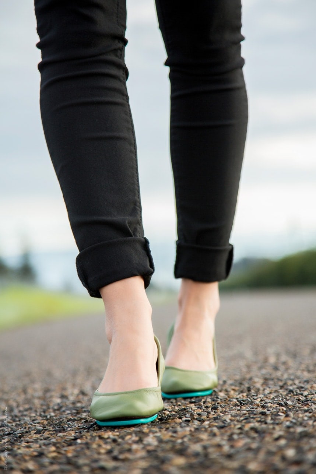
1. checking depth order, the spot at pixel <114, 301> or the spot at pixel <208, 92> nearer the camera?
The spot at pixel <114, 301>.
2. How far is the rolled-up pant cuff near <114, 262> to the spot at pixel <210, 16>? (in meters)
0.5 m.
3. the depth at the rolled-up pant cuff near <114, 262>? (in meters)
1.1 m.
